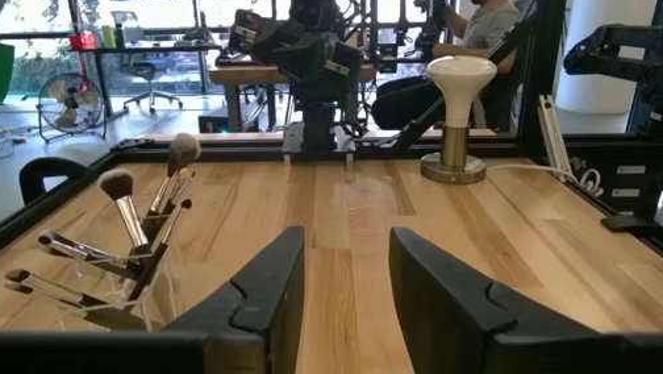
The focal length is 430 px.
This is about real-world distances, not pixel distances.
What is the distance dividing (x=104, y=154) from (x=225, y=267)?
422 millimetres

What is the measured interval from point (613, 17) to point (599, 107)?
27.36 inches

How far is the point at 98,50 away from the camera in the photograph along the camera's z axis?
3570mm

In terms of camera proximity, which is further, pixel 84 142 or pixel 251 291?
pixel 84 142

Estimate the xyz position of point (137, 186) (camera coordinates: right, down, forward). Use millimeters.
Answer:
(-302, -1, 646)

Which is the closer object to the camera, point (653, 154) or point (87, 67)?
point (653, 154)

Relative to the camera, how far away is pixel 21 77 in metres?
3.725

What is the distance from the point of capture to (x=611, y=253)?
458 millimetres

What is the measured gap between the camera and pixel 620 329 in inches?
13.97

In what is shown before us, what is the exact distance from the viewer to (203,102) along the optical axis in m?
3.721

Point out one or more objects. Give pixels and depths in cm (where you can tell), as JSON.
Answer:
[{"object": "brushes", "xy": [137, 229]}, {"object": "container", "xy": [103, 299]}, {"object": "brass stem", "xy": [458, 142], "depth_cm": 64.5}, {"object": "person", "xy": [486, 5]}]

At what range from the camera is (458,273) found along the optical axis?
0.080 m

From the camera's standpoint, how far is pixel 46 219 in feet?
1.774

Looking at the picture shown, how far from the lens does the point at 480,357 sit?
0.210 feet

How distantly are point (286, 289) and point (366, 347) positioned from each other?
0.953 feet

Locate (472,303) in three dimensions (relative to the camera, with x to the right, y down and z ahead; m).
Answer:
(0.022, 0.018, 0.069)

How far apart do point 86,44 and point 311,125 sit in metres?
3.730
